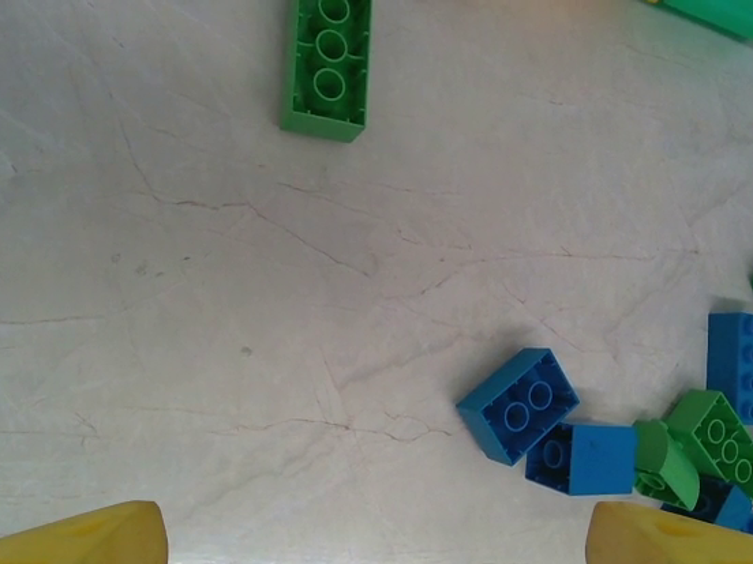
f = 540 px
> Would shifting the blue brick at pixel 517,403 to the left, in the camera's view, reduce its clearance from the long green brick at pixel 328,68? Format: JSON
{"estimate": "yes"}
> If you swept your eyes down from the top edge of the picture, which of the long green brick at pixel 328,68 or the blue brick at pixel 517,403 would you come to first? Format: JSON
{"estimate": "the long green brick"}
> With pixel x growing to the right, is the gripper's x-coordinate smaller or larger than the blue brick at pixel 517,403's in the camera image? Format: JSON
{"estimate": "smaller"}
